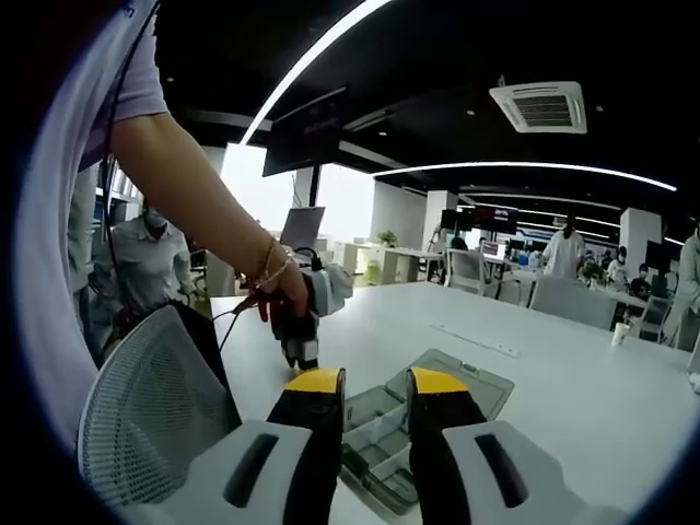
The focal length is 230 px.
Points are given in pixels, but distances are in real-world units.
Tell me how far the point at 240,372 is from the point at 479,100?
9.759 ft

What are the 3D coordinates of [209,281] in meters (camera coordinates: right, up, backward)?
(-1.924, -0.183, -2.323)

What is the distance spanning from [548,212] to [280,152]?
621.5 cm

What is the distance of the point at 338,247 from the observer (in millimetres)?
4970

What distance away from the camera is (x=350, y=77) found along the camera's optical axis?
6.420 feet

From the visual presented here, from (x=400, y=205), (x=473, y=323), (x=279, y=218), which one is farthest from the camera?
(x=400, y=205)

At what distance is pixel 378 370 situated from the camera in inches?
16.52

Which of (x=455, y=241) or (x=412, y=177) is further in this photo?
(x=412, y=177)

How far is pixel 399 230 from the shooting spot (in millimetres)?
5977

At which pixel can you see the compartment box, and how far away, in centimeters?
(377, 443), 23.1 centimeters

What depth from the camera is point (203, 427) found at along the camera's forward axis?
0.161 m

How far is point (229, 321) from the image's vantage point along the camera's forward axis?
51.8 cm

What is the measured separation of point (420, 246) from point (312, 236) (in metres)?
5.661

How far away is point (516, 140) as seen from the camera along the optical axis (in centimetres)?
244.7

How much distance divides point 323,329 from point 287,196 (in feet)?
13.886

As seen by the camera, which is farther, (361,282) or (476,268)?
(361,282)

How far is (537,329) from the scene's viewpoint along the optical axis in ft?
2.186

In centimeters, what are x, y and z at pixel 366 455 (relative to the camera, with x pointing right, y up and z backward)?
(-0.1, -22.8, -20.9)
